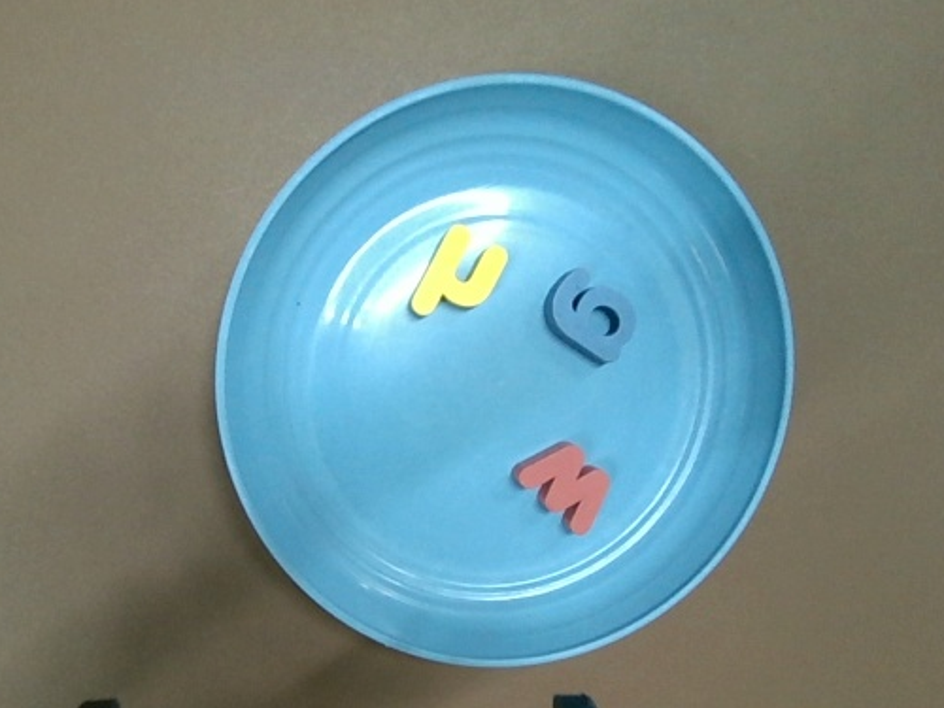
As the wrist camera sees it, which direction, left or right, takes the gripper away from contact with the red zigzag letter?

left

To push the red zigzag letter away from the gripper, which side of it should your hand go on, right or left, as seen from the camera?

left

